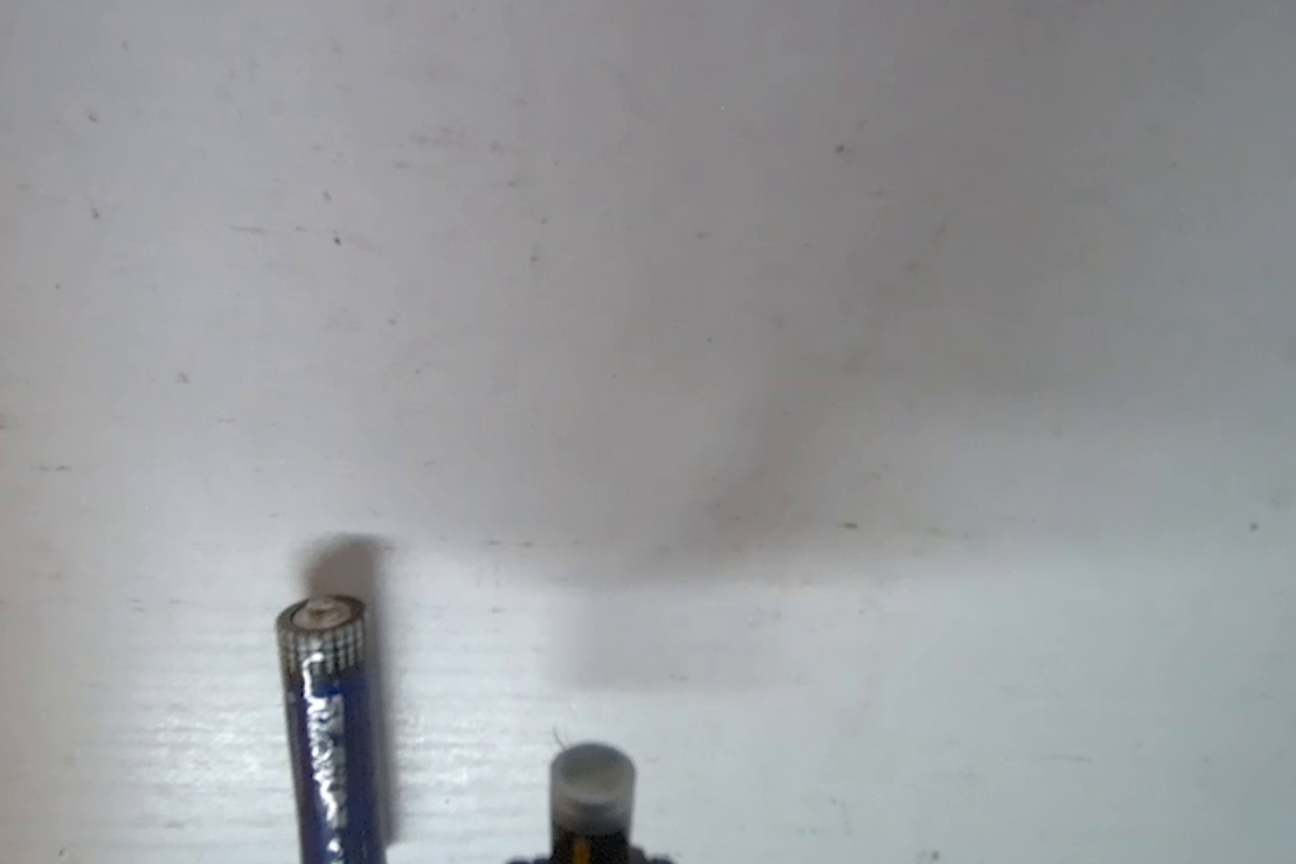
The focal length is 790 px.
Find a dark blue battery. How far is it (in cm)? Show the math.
Pixel: (323, 624)
Opposite edges: (292, 762), (375, 755)
Size in pixels = √((375 − 292)² + (762 − 755)²) = 83 px
Actual size ≈ 1.2 cm
Distance from the camera = focal length × actual size / size in pixels = 790 × 1.2 / 83 = 11.4 cm
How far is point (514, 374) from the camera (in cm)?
11.6
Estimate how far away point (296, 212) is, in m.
0.108
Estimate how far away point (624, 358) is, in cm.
11.7
